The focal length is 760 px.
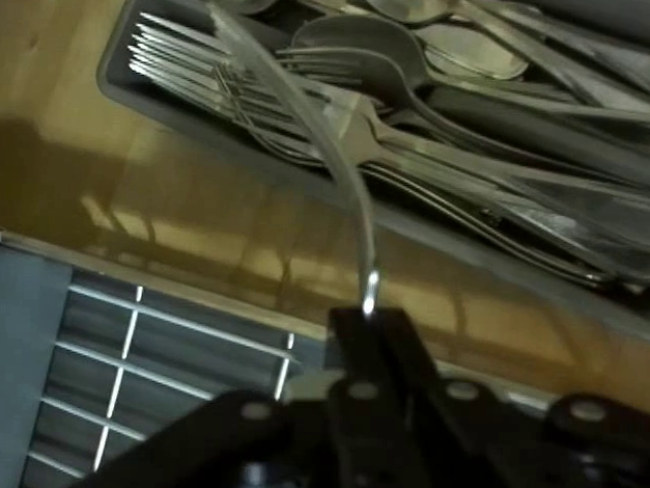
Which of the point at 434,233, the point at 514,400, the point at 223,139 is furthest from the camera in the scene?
the point at 223,139

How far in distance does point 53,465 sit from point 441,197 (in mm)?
237

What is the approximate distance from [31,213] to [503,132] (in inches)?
11.25

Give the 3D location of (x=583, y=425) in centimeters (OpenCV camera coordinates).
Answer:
(3.9, 2.8, 12.3)

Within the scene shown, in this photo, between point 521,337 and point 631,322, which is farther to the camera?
point 521,337

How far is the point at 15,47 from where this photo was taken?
48.1 centimetres

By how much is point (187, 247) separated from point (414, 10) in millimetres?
171

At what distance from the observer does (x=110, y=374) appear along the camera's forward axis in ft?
1.24

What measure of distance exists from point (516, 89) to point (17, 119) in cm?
30.5

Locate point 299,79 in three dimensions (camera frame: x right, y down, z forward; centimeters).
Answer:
(-1.3, -7.7, 36.2)

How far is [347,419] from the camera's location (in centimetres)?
11.6

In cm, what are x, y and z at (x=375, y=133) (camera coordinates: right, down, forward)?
(2.2, -5.1, 36.0)

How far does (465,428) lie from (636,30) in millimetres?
276

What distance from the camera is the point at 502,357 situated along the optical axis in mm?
365

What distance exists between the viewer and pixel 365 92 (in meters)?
0.38

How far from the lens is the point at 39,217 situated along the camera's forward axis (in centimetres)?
46.0

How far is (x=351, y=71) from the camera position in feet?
1.21

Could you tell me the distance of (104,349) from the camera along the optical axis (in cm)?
38.0

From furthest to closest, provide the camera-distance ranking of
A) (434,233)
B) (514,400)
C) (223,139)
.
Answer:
(223,139) → (434,233) → (514,400)

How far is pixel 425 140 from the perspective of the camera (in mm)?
353

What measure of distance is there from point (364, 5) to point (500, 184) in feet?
0.37
